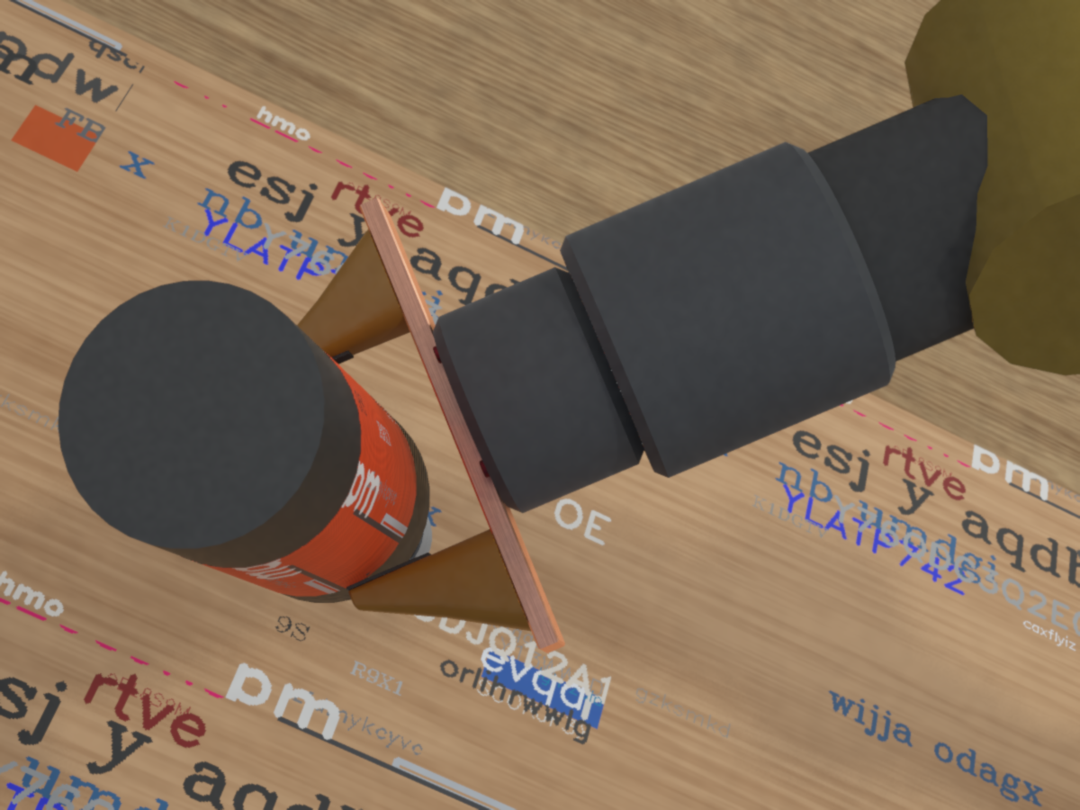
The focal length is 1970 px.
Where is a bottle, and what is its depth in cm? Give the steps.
Pixel: (239, 444)
Edge pixels: (159, 547), (335, 362)
Apparent size = √((335 - 159)² + (547 - 362)²) = 255 px
True size ≈ 5.9 cm
Depth = focal length · true size / apparent size = 1970 · 5.9 / 255 = 45.6 cm
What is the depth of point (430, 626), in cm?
85.2
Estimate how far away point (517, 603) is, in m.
0.522
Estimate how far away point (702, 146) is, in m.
2.484
